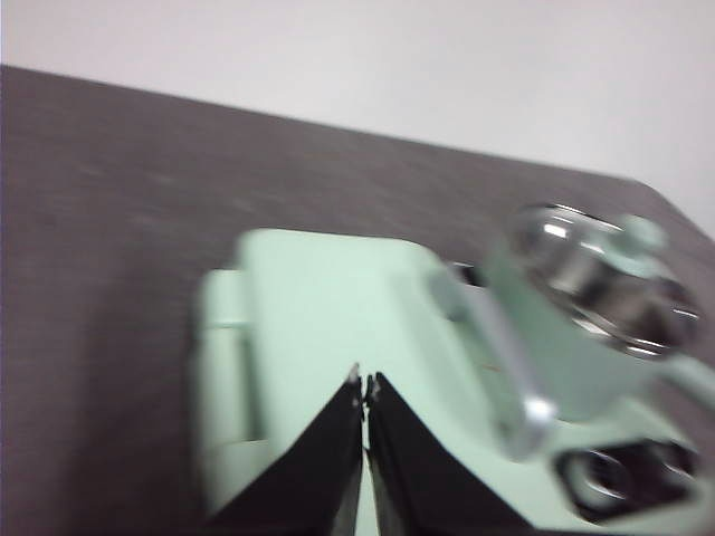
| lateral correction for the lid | right: 0.17 m |
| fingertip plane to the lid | 0.24 m |
